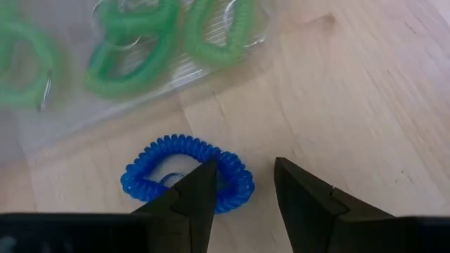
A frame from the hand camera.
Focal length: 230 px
(1) teleop check: sideways distance from claw to the blue spring keychain seen at 144,189?
Solution: 4.7 centimeters to the left
